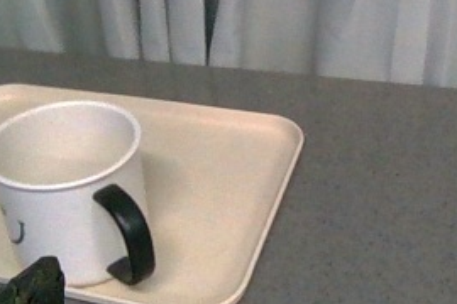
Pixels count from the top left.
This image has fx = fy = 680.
- gripper opening for the mug: 84mm
- distance between the mug near (68,190) and the plate near (229,173): 170mm
- the mug maximum length: 122mm
